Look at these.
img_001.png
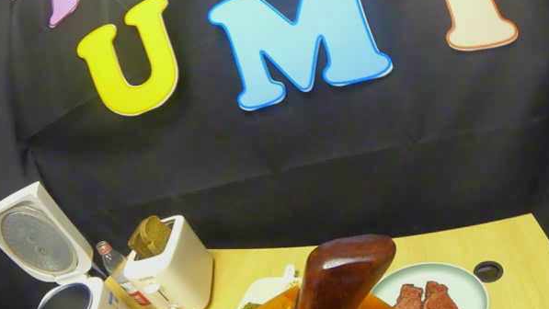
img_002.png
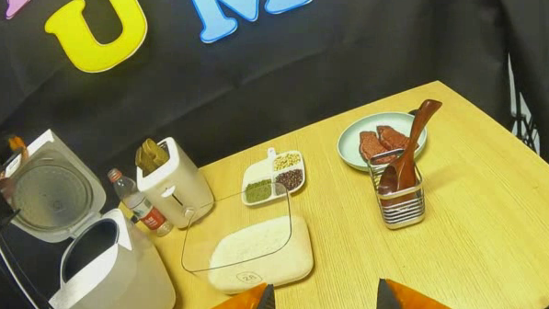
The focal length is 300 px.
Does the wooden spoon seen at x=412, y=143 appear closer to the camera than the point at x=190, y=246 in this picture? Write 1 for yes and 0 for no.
1
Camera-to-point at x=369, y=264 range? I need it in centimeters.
40.9 centimetres.
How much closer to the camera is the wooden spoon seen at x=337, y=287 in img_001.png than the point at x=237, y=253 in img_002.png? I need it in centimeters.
43.6 centimetres.
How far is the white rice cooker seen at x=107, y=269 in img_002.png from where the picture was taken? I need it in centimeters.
37.5 centimetres.
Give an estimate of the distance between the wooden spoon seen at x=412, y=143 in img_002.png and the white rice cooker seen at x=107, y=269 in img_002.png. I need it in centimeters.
52.7 centimetres.
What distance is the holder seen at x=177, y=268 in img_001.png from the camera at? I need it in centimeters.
50.6 centimetres.
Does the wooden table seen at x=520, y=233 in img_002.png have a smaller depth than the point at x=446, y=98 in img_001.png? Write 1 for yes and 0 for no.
1
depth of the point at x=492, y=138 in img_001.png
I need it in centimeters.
50.8 centimetres.
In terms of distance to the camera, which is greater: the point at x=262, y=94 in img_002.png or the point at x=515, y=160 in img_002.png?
The point at x=262, y=94 in img_002.png.
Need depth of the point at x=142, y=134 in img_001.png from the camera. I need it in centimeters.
74.8 centimetres.
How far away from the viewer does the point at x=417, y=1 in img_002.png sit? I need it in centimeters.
70.8 centimetres.
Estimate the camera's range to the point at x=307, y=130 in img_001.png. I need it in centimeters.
64.1 centimetres.
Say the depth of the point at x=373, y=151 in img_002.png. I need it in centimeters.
59.8 centimetres.
